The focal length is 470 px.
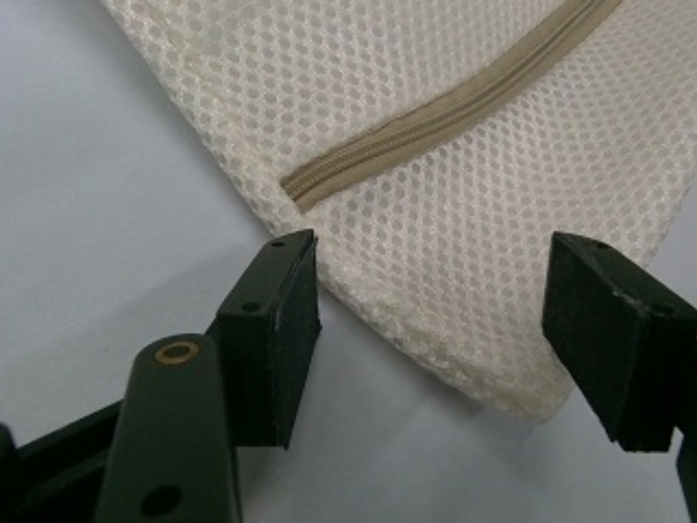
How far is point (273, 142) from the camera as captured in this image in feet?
0.325

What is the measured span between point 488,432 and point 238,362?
0.067m

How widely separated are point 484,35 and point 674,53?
0.067 m

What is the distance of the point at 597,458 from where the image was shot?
0.112m

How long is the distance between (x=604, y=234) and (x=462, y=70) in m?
0.061

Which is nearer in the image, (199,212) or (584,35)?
(199,212)

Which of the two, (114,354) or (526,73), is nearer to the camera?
(114,354)

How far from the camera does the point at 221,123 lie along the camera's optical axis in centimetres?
9.8

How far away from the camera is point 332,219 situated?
0.099 meters

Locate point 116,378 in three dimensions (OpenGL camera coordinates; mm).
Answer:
(-47, -24, -99)

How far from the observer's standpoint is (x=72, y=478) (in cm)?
6.3

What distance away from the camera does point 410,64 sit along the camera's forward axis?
0.131 meters

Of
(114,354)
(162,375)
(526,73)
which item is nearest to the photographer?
(162,375)

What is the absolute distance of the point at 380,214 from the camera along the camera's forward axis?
0.103 meters

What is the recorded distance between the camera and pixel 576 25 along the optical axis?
159 millimetres

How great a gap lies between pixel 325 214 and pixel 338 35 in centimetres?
6.0

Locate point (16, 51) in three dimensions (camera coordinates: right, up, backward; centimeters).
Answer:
(-7.8, 5.0, -11.8)

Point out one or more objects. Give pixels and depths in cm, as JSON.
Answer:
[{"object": "bag", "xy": [491, 153], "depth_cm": 12.6}]
